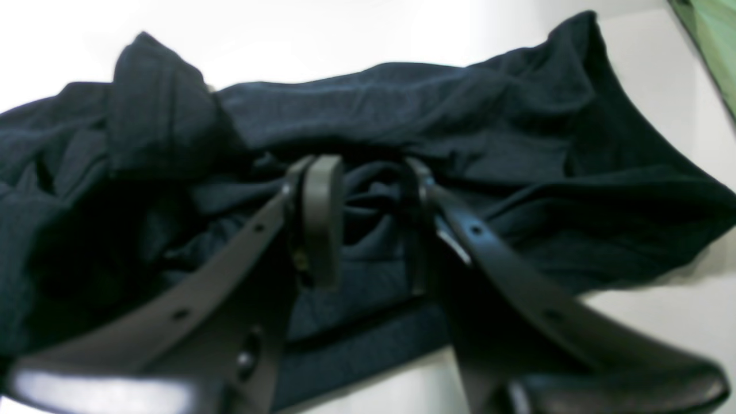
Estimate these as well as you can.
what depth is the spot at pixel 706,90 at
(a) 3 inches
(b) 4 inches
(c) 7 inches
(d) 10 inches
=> (d) 10 inches
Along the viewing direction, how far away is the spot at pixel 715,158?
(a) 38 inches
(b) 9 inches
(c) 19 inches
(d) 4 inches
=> (b) 9 inches
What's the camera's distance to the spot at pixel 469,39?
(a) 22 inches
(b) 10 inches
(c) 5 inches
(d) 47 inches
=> (b) 10 inches
